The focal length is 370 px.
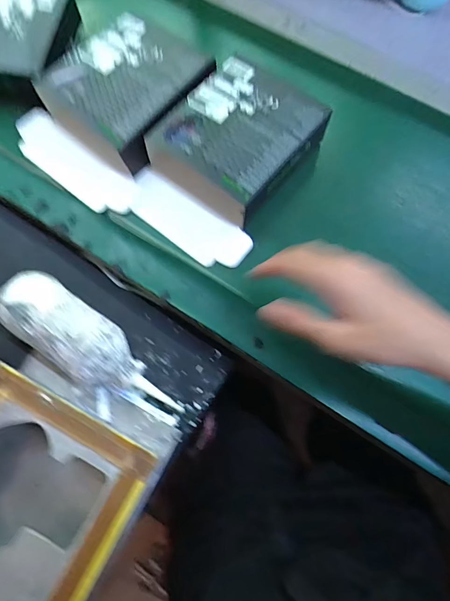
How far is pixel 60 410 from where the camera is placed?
1.231 feet

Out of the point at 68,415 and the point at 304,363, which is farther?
the point at 304,363

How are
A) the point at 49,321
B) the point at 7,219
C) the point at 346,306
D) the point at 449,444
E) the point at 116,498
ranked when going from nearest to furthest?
the point at 346,306, the point at 116,498, the point at 49,321, the point at 449,444, the point at 7,219

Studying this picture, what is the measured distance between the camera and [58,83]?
47.2 cm

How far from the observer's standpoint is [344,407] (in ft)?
1.338

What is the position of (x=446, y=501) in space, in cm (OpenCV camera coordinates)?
(29.0, 26.3, 48.2)

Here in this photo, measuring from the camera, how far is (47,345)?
38.9cm

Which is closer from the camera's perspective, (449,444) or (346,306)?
(346,306)

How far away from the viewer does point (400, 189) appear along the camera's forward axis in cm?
49.6

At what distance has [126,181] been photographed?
1.619ft

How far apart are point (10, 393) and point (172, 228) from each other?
0.263 metres

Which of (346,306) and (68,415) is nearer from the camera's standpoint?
(346,306)

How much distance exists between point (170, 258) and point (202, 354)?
0.124 meters

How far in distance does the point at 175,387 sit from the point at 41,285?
7.47 inches

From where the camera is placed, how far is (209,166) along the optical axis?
431 millimetres

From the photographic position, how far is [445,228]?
0.478m

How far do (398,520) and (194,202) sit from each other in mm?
499

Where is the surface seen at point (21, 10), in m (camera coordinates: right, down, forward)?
(-0.275, -0.392, 0.498)

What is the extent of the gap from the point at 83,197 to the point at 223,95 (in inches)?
8.70

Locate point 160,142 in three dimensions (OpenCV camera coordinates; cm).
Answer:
(-7.9, -19.4, 45.3)

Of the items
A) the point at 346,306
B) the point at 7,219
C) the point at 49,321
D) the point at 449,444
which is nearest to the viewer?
the point at 346,306

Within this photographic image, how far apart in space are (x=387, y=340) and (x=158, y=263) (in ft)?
0.921

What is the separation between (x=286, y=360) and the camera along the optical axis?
16.70 inches
